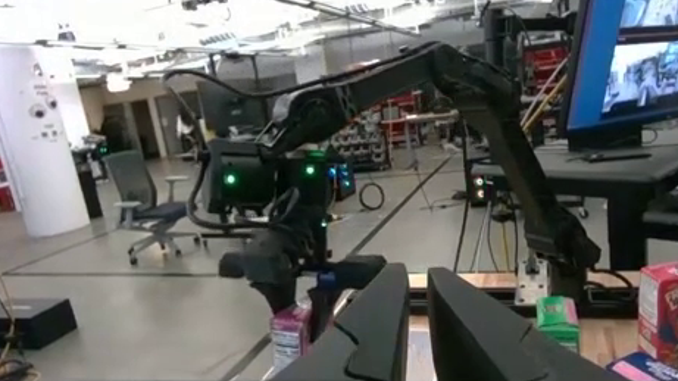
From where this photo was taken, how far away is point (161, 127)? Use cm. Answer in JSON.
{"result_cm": 481}
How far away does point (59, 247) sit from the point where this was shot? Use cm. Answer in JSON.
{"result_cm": 433}
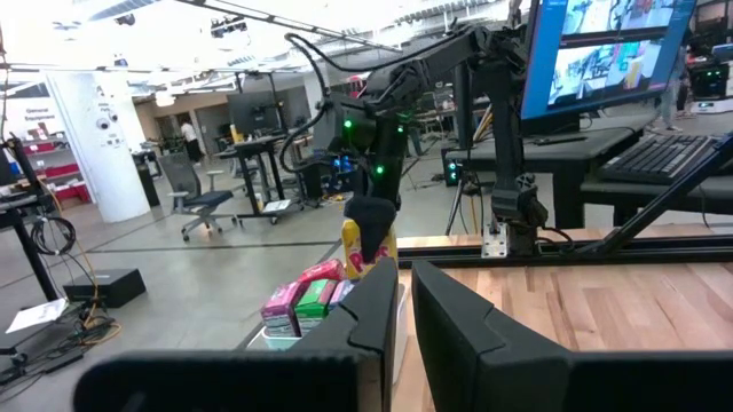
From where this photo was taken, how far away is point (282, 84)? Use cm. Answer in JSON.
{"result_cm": 479}
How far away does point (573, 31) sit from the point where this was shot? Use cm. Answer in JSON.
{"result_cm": 79}
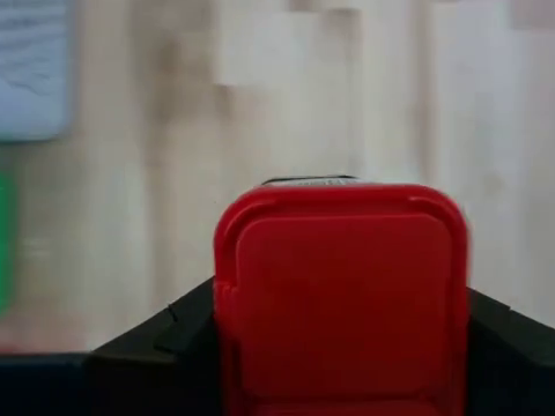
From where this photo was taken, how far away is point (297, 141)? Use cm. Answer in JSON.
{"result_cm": 23}
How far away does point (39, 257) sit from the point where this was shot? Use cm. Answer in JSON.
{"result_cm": 26}
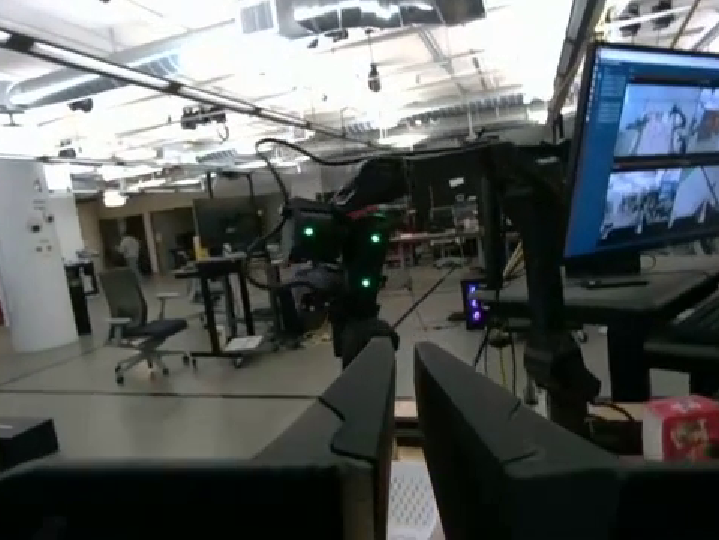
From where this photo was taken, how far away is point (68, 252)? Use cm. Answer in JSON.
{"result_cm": 471}
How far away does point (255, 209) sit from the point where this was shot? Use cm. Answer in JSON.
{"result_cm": 363}
